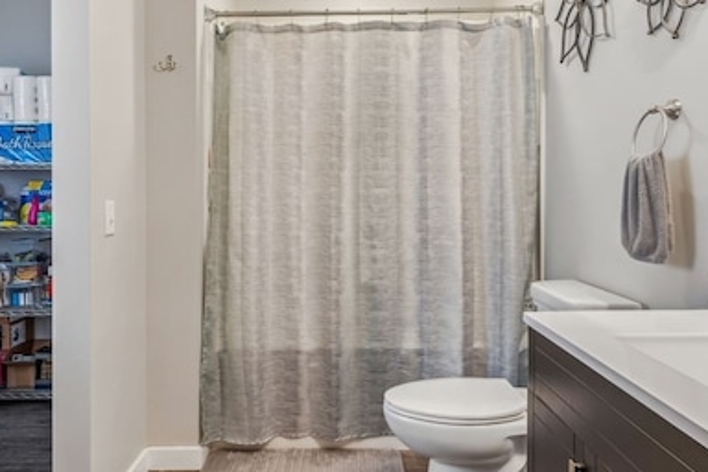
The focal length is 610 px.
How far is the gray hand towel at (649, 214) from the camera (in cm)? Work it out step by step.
Opposite edges: (654, 151), (654, 264)
True size ≈ 30.7 cm
Size in the image = 264 - 151 = 113 px
Depth = focal length * true size / size in the image = 610 * 30.7 / 113 = 165.7 cm
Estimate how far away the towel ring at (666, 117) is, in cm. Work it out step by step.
Opposite edges: (665, 102), (634, 156)
True size ≈ 17.4 cm
Size in the image = sqrt((665 - 634)^2 + (156 - 102)^2) = 62 px
Depth = focal length * true size / size in the image = 610 * 17.4 / 62 = 171.2 cm
